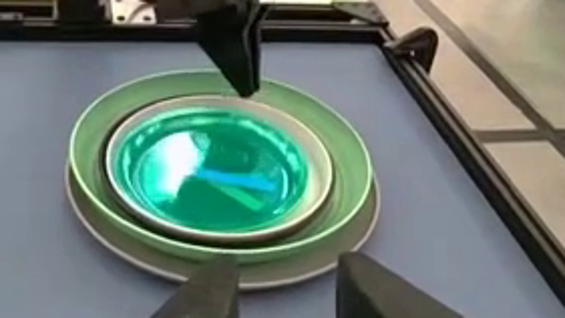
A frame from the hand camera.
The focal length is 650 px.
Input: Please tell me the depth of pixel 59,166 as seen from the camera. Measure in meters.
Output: 0.555 m, roughly.
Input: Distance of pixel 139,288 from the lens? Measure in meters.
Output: Around 0.456 m.
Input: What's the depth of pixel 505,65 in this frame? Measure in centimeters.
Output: The depth is 274.4 cm.
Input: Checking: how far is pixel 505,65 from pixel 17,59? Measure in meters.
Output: My estimate is 2.387 m.
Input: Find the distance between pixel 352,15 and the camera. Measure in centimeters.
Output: It's roughly 85.6 cm from the lens.
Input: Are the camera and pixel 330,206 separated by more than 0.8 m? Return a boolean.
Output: false
